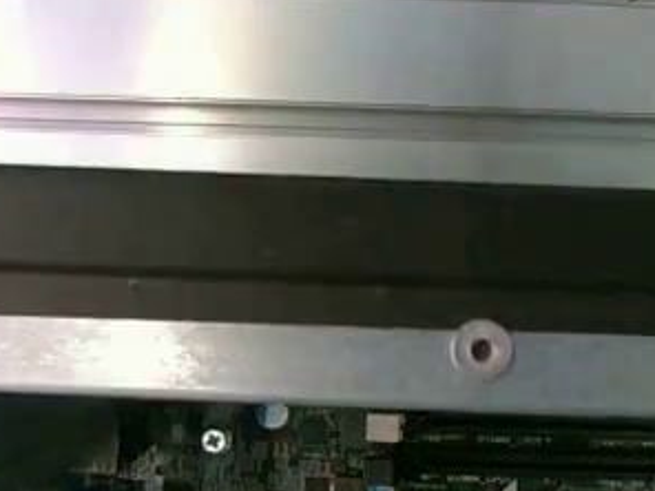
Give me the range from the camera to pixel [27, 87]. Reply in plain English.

The camera is 10.0 in from pixel [27, 87].

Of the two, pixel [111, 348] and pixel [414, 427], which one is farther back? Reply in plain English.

Pixel [414, 427], I'd say.

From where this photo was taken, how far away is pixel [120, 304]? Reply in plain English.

That's 2.9 in.

